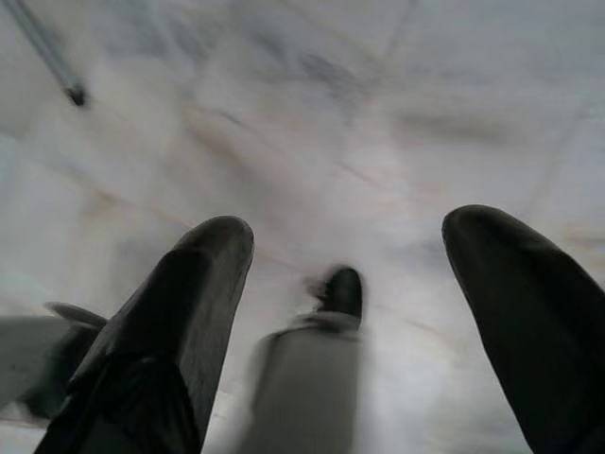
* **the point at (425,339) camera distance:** 61.7 centimetres
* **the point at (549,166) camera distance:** 60.4 centimetres
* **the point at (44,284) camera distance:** 77.0 centimetres
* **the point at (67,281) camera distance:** 75.6 centimetres
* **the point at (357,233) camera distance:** 63.3 centimetres
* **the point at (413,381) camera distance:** 62.0 centimetres
